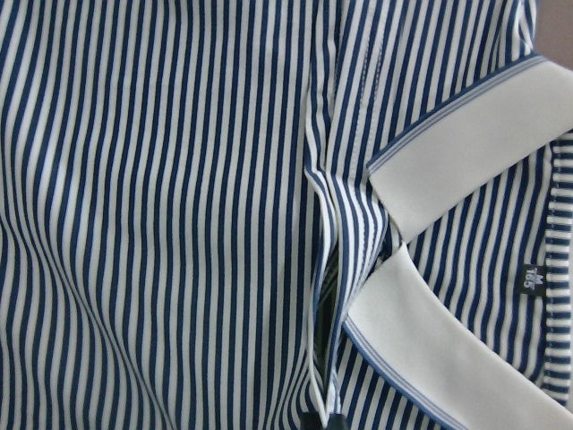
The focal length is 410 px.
Pixel (x=204, y=301): less than 0.35 meters from camera? (Y/N) -> Y
Range to pixel (x=236, y=227) in metres? Digits only. -> 0.19
Camera distance of pixel (x=372, y=122) in metres? Digits only. -> 0.20
How far would I have to move to get from pixel (x=236, y=227) to pixel (x=146, y=356) in a straight line in metres? Digits only. -> 0.07
Pixel (x=396, y=143) is less than 0.1 meters from camera, true? (Y/N) -> N
i need the depth for pixel (x=146, y=356)
Answer in metres. Digits only. -> 0.19
distance from camera to pixel (x=457, y=262) in metres? Digits only. -> 0.20
Pixel (x=372, y=122) from pixel (x=522, y=286), distance in metres? Digits only. -> 0.10
